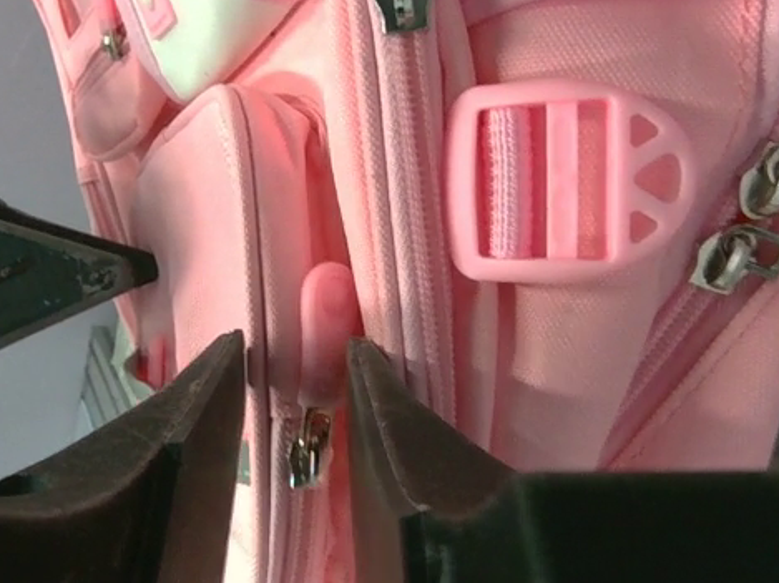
Tell me the sideways offset of the backpack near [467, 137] relative to the end effector. Give it in m. Round it. Digits only. Use signs: + is right.
0.03

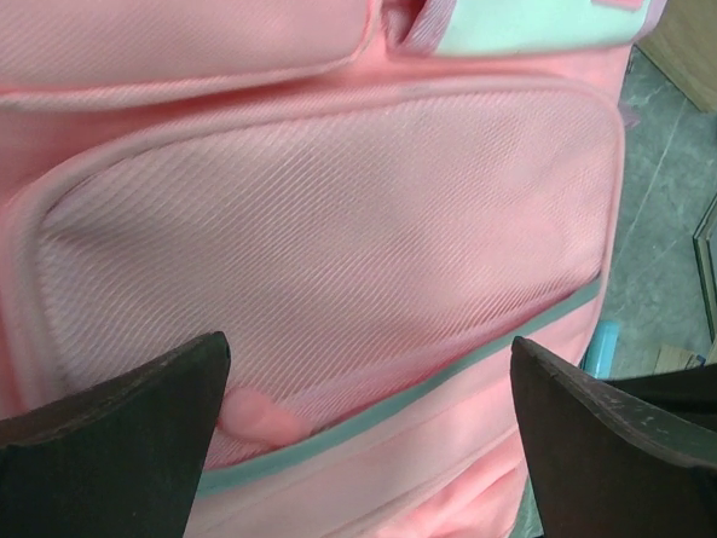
Tell me the sideways offset of the wooden board near [689, 45] relative to the end effector. Give it in m. Round it. Digits only. Count right as positive.
0.25

